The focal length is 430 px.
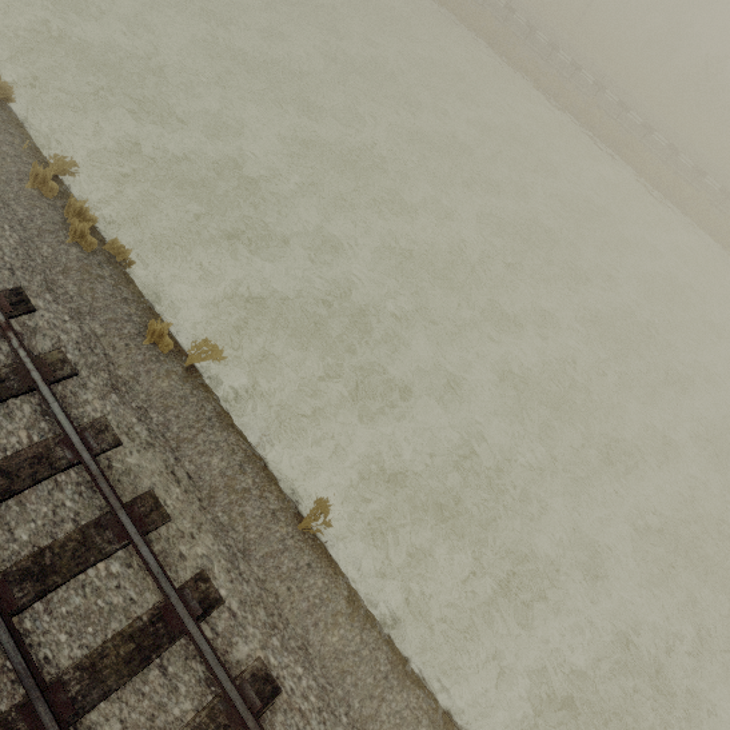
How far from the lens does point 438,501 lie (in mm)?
9319

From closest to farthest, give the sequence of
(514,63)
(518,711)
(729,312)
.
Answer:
(518,711), (729,312), (514,63)

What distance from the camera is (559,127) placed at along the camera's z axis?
23.9m

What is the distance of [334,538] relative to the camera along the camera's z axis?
26.3 feet

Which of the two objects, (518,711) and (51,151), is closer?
(518,711)

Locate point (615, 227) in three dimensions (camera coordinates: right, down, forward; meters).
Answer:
(11.76, -6.38, 19.60)

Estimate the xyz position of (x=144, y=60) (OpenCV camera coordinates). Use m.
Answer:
(-6.98, -9.68, 14.48)

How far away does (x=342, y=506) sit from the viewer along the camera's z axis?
28.1 feet

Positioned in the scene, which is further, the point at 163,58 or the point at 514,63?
the point at 514,63

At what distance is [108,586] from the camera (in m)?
5.70

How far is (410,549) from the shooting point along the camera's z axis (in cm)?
853

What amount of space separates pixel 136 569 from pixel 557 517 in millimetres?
8879

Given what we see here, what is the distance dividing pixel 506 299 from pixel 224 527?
439 inches

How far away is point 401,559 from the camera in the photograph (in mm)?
8356

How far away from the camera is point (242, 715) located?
5.19 meters

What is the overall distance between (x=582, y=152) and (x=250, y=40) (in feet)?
56.7

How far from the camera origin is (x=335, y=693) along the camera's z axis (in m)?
5.89

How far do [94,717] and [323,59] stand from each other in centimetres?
2190

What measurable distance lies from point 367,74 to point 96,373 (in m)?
18.3

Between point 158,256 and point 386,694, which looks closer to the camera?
point 386,694

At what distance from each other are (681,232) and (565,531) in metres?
20.3

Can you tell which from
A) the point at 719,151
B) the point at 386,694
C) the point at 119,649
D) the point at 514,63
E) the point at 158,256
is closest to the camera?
the point at 119,649
